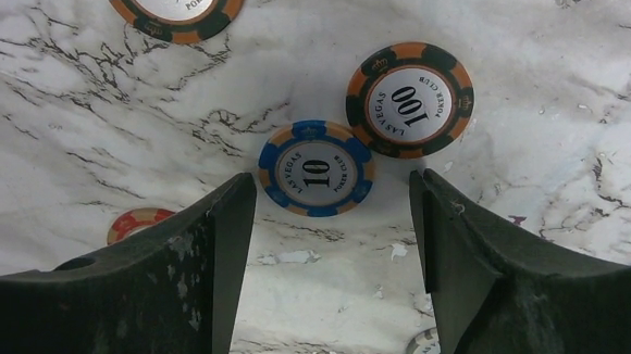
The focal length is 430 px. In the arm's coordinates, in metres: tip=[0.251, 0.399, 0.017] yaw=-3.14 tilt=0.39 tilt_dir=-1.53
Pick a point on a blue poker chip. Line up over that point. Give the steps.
Blue poker chip: pixel (316, 168)
Where the gripper would land: (334, 177)
Gap right in the picture ≈ -0.007 m
Gap up in the picture ≈ 0.004 m
Picture right, in the arm's axes = (cos(yaw), sin(yaw)) = (cos(-3.14), sin(-3.14)) = (-1.000, -0.002)
Picture up, in the arm's axes = (-sin(yaw), cos(yaw)) = (0.002, -1.000)
Move = gap right · picture right + gap up · picture up = -0.007 · (-1.000, -0.002) + 0.004 · (0.002, -1.000) = (0.007, -0.004) m
Goal = tip + move = (0.251, 0.399) + (0.007, -0.004) = (0.258, 0.395) m
Length of the move = √(0.007² + (-0.004)²) = 0.008 m
Lined up before the move (within 0.02 m)? 0.008 < 0.02, so yes
